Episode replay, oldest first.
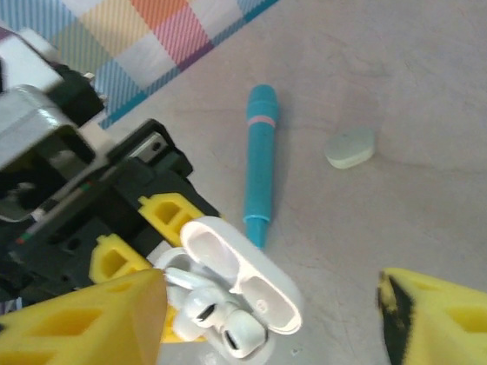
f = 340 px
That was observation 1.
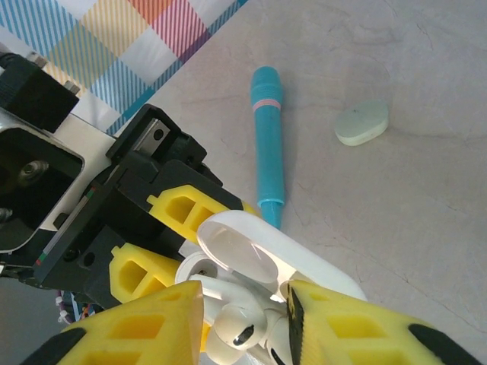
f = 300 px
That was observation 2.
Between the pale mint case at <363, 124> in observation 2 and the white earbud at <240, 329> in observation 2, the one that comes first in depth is the white earbud.
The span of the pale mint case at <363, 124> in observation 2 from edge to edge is 4cm.
